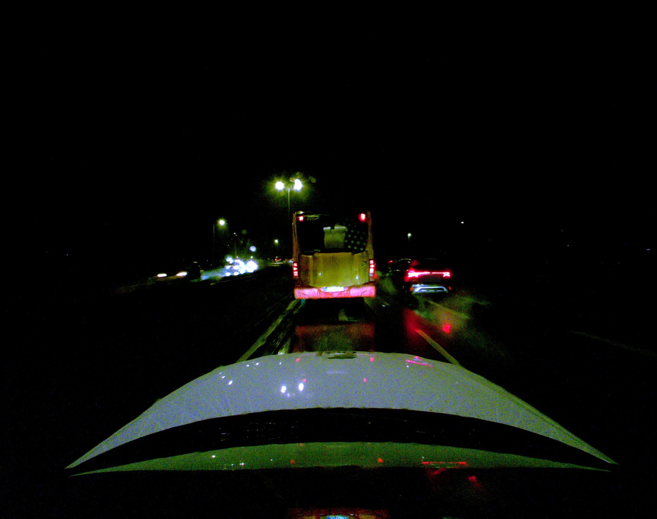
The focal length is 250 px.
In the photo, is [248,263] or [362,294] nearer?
[362,294]

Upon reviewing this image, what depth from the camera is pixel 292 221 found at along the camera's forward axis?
728 cm

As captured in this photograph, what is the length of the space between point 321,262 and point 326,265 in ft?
0.52

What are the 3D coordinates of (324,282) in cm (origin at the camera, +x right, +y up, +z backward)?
(-27, -73, -723)

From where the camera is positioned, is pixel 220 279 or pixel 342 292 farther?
pixel 220 279

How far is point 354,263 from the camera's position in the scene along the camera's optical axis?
7275 millimetres

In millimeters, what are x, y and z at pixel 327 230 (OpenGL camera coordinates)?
(-159, 802, -7286)

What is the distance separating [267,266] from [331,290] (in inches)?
463

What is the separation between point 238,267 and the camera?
3788cm

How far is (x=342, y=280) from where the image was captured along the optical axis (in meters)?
7.26

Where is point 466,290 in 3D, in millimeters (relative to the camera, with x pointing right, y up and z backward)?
(2647, -637, -4876)

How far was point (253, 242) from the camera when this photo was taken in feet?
182

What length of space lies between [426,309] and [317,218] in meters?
4.13

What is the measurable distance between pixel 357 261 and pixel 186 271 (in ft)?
55.3

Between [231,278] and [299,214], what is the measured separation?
453 centimetres

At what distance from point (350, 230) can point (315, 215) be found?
1.15m

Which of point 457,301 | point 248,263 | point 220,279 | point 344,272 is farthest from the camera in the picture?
point 248,263

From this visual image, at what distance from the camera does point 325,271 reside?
7238 millimetres

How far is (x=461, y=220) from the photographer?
101 feet

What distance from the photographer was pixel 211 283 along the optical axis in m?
7.75

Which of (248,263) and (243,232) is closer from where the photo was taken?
(248,263)

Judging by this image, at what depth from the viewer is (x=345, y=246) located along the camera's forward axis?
287 inches

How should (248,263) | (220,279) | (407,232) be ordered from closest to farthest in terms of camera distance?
(220,279) → (407,232) → (248,263)
